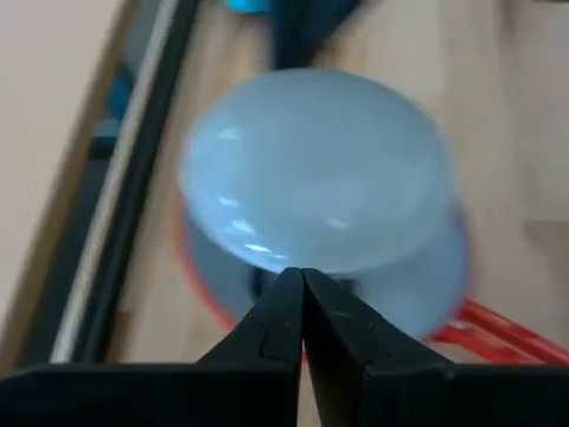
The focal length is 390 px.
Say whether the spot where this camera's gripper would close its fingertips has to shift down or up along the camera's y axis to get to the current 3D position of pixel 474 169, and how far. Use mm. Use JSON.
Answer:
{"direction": "up", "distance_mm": 54}

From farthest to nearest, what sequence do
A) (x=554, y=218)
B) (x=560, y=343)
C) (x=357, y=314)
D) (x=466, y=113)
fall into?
(x=466, y=113)
(x=554, y=218)
(x=560, y=343)
(x=357, y=314)

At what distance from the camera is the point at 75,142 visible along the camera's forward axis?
33.9 cm

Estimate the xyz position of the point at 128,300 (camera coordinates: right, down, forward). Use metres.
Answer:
(-0.118, 0.066, 0.283)

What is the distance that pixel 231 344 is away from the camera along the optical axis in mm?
63

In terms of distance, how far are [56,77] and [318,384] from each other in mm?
409

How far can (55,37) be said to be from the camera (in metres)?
0.395

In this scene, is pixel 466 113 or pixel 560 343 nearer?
pixel 560 343

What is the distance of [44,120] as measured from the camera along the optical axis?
350 millimetres

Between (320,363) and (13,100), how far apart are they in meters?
0.420

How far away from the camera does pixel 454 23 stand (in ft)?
1.161

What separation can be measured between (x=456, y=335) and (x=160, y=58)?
13.48 inches

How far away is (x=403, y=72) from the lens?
0.338m

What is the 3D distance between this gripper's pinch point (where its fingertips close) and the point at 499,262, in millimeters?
213

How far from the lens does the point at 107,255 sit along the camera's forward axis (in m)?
0.289

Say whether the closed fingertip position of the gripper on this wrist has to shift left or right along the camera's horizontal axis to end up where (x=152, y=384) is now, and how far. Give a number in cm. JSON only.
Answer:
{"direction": "left", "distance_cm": 1.7}

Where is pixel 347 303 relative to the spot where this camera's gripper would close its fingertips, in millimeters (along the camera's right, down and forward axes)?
(8, -1, -29)

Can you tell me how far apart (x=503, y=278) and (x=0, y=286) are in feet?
1.212

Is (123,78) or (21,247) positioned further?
(123,78)

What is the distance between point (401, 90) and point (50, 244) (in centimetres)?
32.2

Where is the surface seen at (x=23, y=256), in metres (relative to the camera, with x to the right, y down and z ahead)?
(-0.208, 0.034, 0.294)

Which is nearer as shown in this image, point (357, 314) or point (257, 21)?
point (357, 314)

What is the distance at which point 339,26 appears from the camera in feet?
0.494

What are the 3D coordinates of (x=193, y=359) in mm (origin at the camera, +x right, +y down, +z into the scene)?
(-63, 102, 262)

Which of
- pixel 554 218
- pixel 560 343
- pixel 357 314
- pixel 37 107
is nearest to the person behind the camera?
pixel 357 314

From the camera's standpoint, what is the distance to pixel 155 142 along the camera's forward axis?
33.0cm

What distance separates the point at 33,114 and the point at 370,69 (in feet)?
1.043
